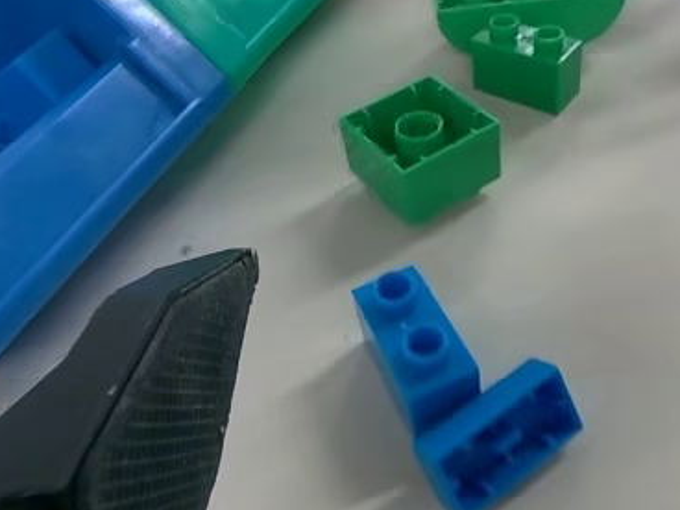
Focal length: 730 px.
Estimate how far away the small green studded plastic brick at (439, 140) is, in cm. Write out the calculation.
True span: about 3.9 cm
Endpoints: (363, 179), (490, 116)
Span in pixels = sqrt((490 - 363)^2 + (179 - 116)^2) = 142 px
Distance = focal length * true span / span in pixels = 730 * 3.9 / 142 = 20.0 cm
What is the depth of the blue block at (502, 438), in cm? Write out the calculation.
True span: about 3.1 cm
Endpoints: (433, 487), (568, 393)
Span in pixels = sqrt((568 - 433)^2 + (487 - 393)^2) = 165 px
Distance = focal length * true span / span in pixels = 730 * 3.1 / 165 = 13.7 cm
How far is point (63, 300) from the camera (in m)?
0.188
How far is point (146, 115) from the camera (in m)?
0.184
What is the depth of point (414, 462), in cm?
14.3
